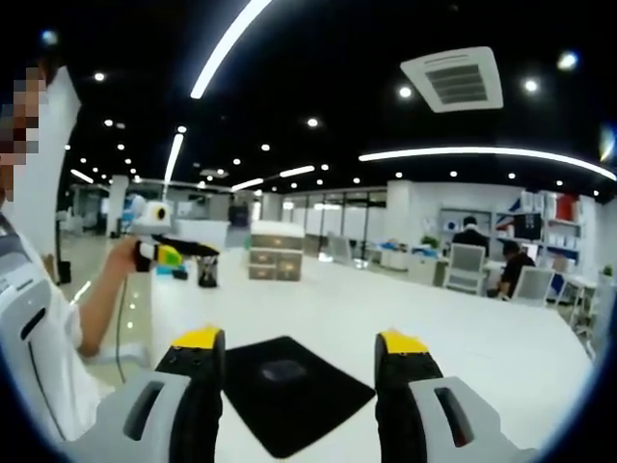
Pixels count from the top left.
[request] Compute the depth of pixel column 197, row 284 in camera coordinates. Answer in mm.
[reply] About 713mm
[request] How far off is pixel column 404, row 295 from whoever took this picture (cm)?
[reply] About 78.7cm
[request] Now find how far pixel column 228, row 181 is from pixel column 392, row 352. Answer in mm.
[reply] About 6489mm
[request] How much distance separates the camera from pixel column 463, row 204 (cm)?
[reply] About 393.1cm
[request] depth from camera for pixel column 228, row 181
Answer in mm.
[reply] About 5840mm
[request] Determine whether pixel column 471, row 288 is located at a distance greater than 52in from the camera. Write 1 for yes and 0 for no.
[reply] 1
